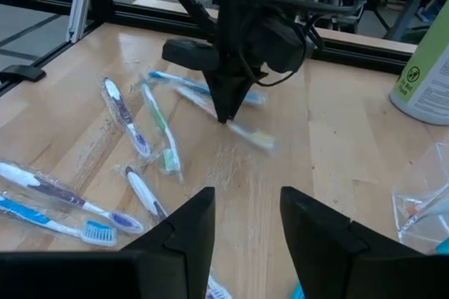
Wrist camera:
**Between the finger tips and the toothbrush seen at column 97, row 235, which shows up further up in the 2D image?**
The finger tips.

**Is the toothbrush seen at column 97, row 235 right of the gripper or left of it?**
Left.

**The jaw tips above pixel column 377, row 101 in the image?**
No.

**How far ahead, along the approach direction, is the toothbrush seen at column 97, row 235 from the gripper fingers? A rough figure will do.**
0.09 m.

